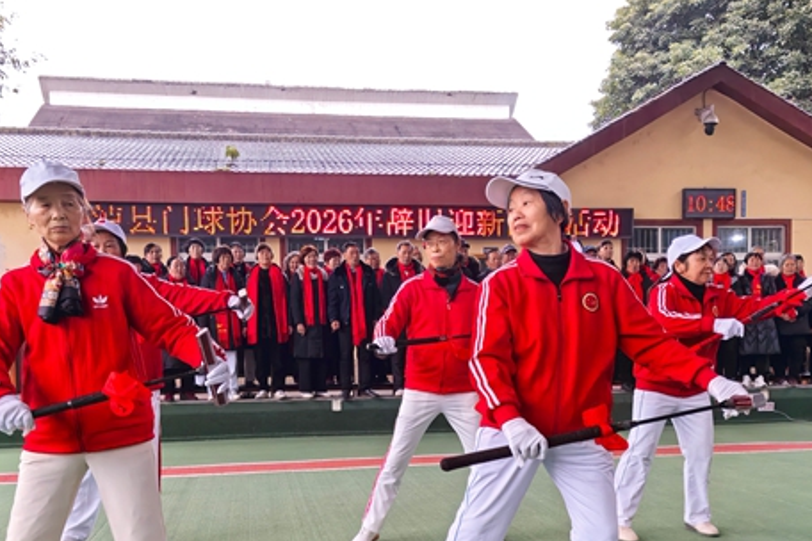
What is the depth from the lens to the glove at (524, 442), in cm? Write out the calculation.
Edges: (518, 417), (534, 460)
Real size across the view ≈ 13.4 cm
Size in the image = √((534 − 518)² + (460 − 417)²) = 46 px
Focal length ≈ 890 px
Distance = focal length × real size ÷ size in the image = 890 × 13.4 ÷ 46 = 259.3 cm
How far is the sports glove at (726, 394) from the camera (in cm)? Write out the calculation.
Edges: (714, 377), (739, 414)
Real size across the view ≈ 13.2 cm
Size in the image = √((739 − 714)² + (414 − 377)²) = 45 px
Distance = focal length × real size ÷ size in the image = 890 × 13.2 ÷ 45 = 261.1 cm
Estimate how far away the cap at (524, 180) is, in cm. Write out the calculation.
Edges: (485, 189), (569, 188)
Real size across the view ≈ 25.3 cm
Size in the image = √((569 − 485)² + (189 − 188)²) = 84 px
Distance = focal length × real size ÷ size in the image = 890 × 25.3 ÷ 84 = 268.1 cm
